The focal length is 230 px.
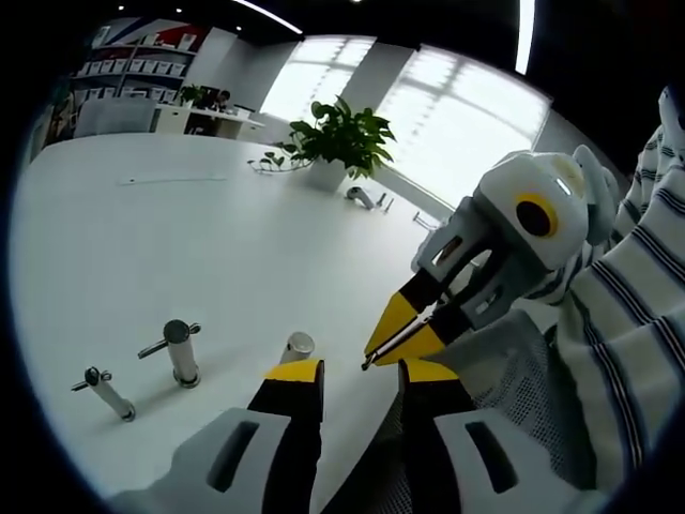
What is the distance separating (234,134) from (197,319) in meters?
3.361

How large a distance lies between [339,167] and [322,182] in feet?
0.280

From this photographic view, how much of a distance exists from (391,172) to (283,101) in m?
2.412

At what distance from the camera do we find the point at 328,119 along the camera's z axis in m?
0.716

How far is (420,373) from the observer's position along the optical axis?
3.60 inches

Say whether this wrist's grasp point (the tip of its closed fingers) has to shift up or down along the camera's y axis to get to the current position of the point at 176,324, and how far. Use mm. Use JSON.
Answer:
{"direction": "up", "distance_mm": 18}

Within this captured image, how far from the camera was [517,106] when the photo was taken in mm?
1534

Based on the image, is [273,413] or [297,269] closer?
[273,413]

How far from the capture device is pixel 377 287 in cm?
40.8

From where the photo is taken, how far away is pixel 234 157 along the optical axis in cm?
67.0

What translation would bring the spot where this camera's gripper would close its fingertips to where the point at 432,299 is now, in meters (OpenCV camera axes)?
(0.045, -0.034, 0.023)

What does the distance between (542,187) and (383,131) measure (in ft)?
2.555

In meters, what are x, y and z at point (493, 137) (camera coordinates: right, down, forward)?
(1.432, -1.293, 1.787)

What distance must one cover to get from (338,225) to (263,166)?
1.352 ft

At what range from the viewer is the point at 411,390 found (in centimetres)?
8.0

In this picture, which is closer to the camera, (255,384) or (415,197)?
(255,384)

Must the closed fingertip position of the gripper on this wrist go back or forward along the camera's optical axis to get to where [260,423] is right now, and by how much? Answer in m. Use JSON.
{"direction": "back", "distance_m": 0.067}

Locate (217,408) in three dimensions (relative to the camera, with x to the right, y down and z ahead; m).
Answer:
(-0.110, 0.116, 0.126)

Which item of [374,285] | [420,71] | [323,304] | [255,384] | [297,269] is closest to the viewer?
[255,384]

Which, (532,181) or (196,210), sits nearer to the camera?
(532,181)

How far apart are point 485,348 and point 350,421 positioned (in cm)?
18.0

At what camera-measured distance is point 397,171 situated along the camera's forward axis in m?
2.326

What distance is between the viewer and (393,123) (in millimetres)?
2224

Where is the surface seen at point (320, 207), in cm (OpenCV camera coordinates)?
(-10.3, -15.6, 63.2)

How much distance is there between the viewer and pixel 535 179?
0.079 meters

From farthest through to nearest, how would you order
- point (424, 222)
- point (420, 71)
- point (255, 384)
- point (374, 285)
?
point (420, 71)
point (424, 222)
point (374, 285)
point (255, 384)

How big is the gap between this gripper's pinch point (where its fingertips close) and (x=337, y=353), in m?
0.135
